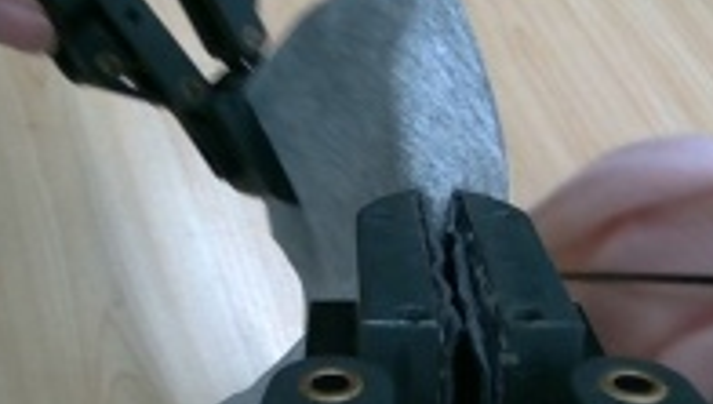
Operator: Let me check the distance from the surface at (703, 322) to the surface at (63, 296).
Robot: Just about 0.27 metres.
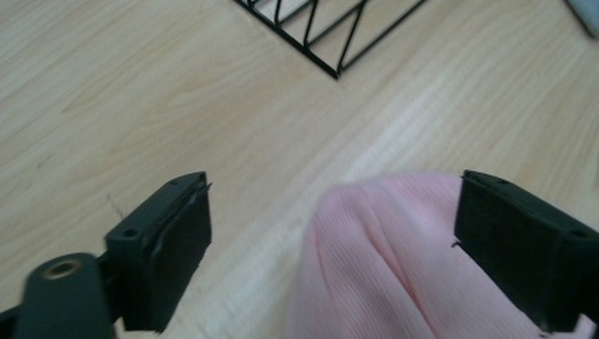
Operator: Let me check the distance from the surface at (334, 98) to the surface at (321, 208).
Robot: Just about 0.08 metres.
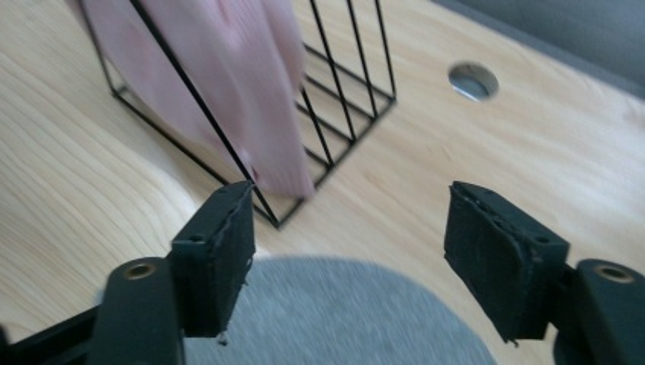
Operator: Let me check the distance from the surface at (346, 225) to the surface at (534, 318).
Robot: Just about 0.17 metres.
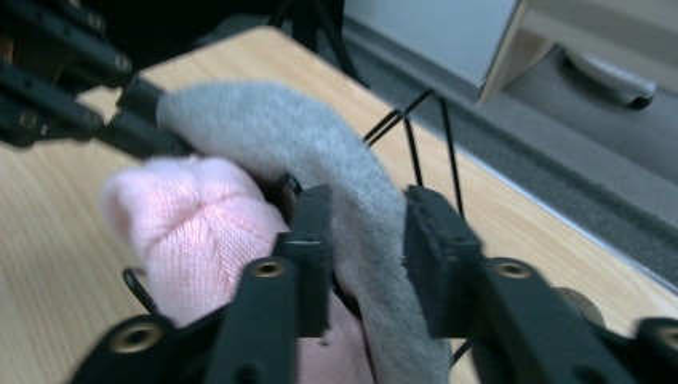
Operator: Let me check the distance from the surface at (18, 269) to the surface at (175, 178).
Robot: Just about 0.30 metres.
